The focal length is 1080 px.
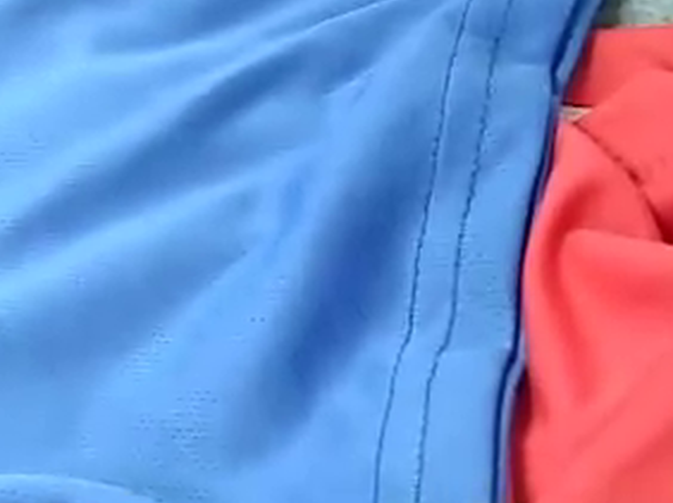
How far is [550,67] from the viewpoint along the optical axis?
0.199 metres

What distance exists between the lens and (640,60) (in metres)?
0.200

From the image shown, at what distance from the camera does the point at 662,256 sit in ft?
0.526

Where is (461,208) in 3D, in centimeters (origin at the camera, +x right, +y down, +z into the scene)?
(2.1, -0.7, 18.3)

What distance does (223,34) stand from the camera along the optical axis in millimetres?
221

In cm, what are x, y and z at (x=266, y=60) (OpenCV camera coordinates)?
(-1.4, -3.6, 21.0)

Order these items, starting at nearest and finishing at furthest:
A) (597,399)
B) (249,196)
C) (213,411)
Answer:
(597,399), (213,411), (249,196)

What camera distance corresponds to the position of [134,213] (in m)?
0.200

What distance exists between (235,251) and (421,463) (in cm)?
5.5

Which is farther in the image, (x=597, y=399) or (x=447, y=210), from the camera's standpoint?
(x=447, y=210)

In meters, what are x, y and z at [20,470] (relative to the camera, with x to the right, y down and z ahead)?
(-0.054, 0.038, 0.179)

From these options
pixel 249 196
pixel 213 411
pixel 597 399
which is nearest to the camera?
pixel 597 399

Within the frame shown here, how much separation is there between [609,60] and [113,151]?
0.092 metres

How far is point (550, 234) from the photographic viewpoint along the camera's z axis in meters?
0.173

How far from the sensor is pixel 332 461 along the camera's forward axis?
0.167 meters

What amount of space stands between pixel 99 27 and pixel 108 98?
0.76 inches

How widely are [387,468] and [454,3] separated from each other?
0.305 ft

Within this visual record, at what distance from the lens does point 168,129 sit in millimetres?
204

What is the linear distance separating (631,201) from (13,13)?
12.9 cm

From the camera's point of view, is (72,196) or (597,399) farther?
(72,196)

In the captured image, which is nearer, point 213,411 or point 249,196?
point 213,411

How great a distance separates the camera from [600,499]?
0.490ft

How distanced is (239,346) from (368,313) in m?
0.022
